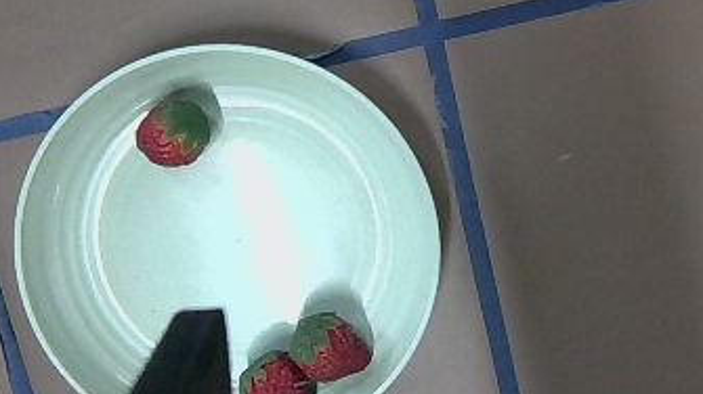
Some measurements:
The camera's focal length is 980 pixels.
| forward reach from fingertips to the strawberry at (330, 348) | 274 mm |
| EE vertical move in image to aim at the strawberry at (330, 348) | Down |
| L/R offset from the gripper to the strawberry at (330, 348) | Left: 74 mm |
